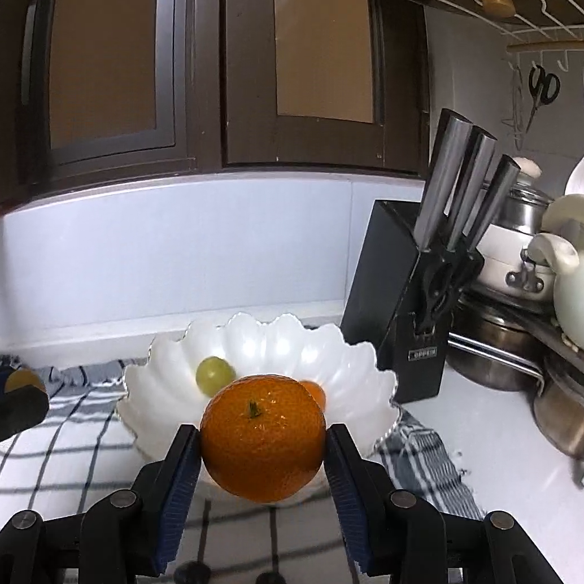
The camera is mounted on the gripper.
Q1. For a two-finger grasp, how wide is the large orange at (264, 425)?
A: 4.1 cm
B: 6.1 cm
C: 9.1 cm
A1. A

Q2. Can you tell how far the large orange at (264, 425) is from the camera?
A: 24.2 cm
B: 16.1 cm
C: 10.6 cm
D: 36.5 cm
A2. C

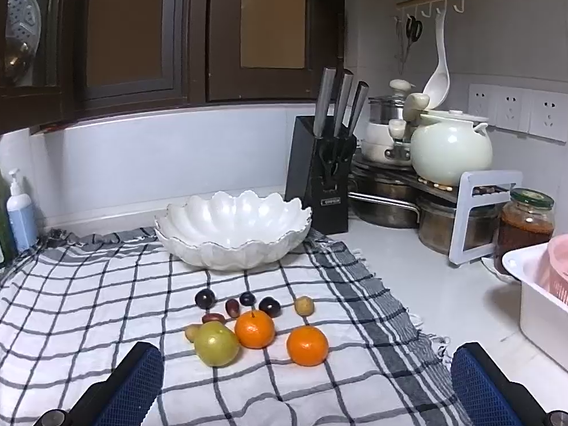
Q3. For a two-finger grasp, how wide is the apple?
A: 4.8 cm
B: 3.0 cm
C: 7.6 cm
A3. A

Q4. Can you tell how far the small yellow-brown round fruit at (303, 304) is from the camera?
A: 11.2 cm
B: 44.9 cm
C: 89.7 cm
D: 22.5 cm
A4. B

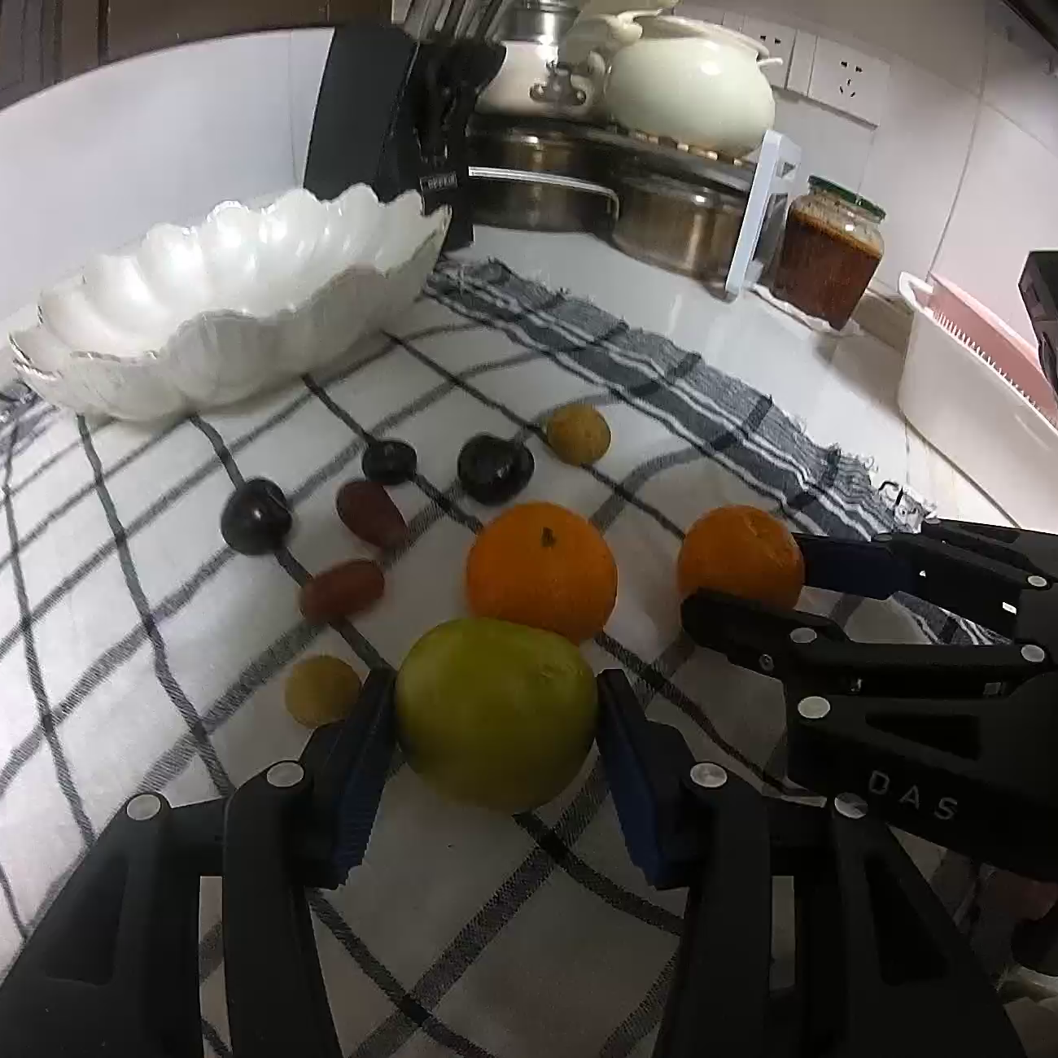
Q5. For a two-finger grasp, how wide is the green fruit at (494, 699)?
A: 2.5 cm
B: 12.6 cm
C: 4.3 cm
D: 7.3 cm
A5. C

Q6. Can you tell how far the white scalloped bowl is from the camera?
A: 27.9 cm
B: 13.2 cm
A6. A

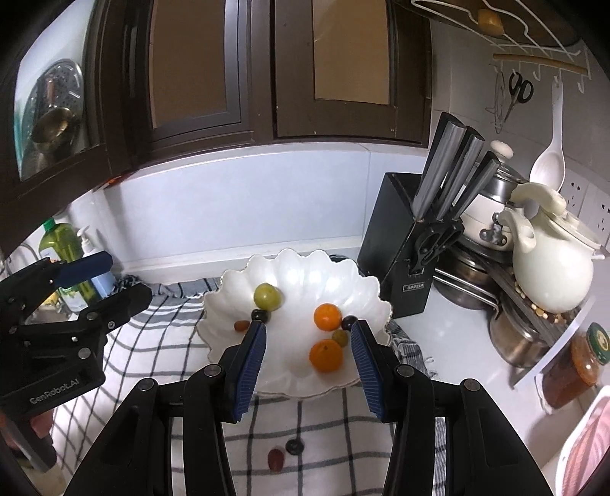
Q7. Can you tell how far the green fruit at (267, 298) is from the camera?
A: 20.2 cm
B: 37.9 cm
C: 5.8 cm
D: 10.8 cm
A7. B

